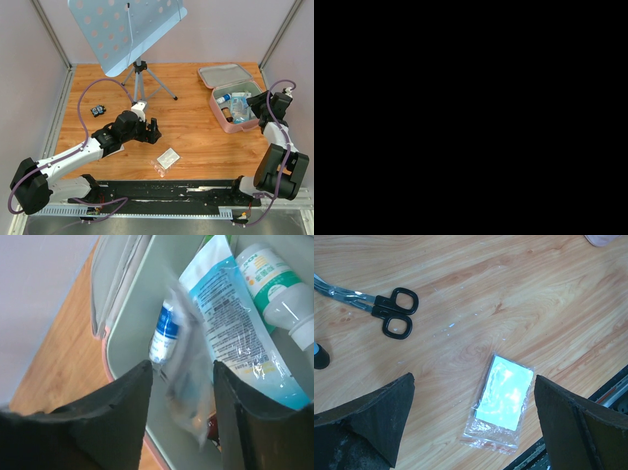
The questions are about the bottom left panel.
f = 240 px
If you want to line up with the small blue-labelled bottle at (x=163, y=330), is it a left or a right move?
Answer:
left
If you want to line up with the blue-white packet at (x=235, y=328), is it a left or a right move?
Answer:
right
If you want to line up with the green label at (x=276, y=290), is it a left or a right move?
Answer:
right
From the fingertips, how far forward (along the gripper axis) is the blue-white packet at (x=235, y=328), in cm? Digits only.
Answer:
6.6
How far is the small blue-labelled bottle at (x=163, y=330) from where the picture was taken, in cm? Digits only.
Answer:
28.9
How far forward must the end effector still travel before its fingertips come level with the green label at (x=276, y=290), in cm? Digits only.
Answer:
7.1
